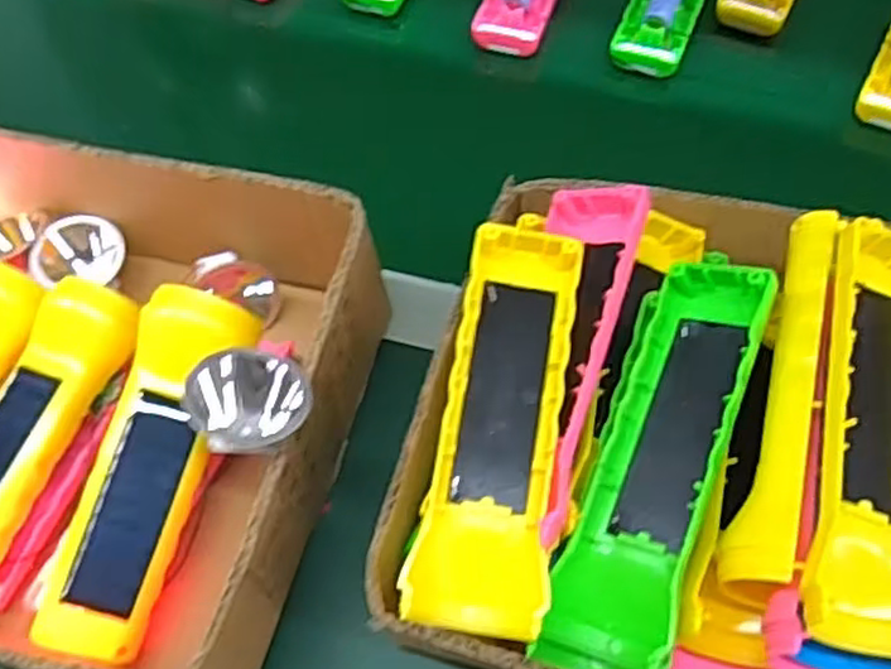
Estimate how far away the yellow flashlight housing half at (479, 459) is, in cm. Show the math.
Edge pixels: (539, 232), (466, 635)
Actual size ≈ 15.5 cm
Size in pixels = √((539 - 466)² + (635 - 232)²) = 410 px
Focal length ≈ 830 px
Depth = focal length × actual size / size in pixels = 830 × 15.5 / 410 = 31.4 cm
